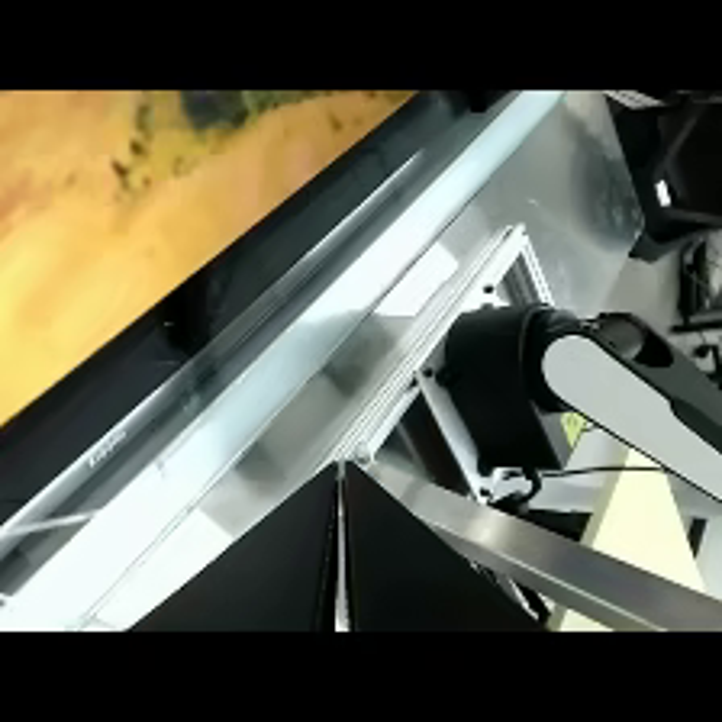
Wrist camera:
Q1. Where along the depth axis is point <488, 195>, counting from the camera?
[A] 26 centimeters [B] 77 centimeters [C] 45 centimeters
A1. B

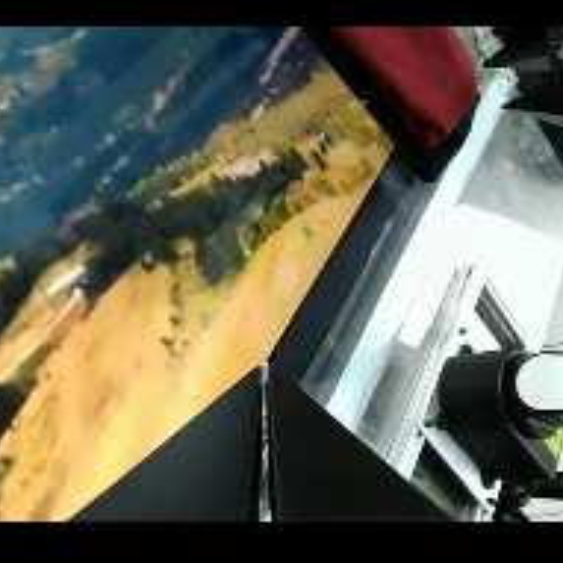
Q2. Where along the depth axis is point <45, 349>, counting from the camera?
[A] 50 centimeters [B] 33 centimeters [C] 21 centimeters [D] 14 centimeters
A2. A

